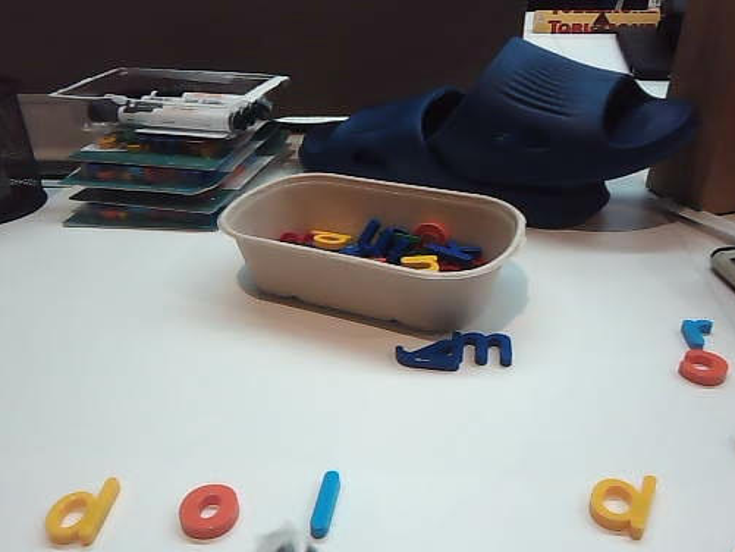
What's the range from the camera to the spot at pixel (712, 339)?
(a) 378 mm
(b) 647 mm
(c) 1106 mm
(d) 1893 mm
(a)
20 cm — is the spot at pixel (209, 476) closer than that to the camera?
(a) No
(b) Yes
(a)
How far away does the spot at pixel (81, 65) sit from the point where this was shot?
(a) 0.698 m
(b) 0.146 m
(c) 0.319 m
(a)
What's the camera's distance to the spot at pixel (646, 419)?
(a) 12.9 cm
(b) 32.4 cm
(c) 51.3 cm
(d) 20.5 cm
(b)
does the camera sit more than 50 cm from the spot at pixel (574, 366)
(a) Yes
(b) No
(b)
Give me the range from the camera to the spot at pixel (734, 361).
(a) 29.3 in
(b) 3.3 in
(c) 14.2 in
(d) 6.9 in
(c)
